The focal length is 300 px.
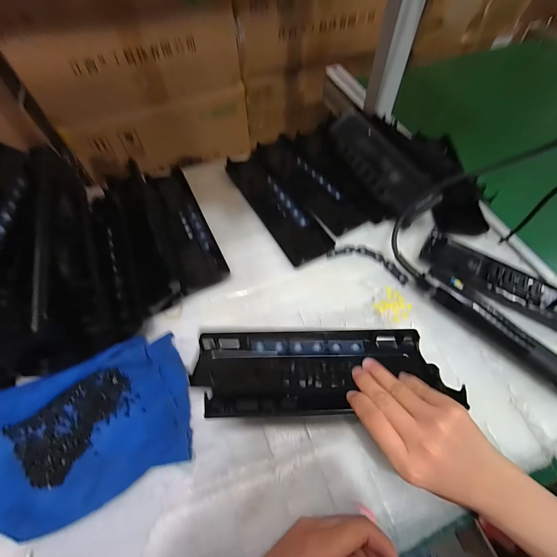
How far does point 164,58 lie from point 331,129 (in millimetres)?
563

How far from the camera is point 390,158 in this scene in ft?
1.50

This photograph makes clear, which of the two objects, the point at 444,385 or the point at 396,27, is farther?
the point at 396,27

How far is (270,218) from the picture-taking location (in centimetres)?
46.4

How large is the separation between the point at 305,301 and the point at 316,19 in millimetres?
915

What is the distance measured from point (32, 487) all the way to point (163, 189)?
42.0cm

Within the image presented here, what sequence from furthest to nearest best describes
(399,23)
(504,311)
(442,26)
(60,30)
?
(442,26)
(60,30)
(399,23)
(504,311)

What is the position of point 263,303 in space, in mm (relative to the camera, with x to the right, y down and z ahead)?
(-19, 33, 390)

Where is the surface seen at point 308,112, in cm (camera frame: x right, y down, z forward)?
(11.0, -61.4, 109.3)

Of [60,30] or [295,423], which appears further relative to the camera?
[60,30]

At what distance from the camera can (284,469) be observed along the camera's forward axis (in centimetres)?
29.5

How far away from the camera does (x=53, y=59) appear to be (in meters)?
0.70

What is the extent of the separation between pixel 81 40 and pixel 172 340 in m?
0.80

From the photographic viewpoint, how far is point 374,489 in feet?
0.94

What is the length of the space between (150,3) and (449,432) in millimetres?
993

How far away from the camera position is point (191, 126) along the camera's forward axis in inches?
37.22

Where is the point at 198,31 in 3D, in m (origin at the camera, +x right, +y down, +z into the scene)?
(-0.208, -0.643, 0.769)

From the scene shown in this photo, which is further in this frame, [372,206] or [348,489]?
[372,206]

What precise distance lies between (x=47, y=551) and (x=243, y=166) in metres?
0.53

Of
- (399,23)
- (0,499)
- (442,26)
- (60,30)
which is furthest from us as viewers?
(442,26)

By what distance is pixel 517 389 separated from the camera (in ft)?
1.08

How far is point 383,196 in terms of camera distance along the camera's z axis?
17.72 inches

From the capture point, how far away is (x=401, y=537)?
0.27m
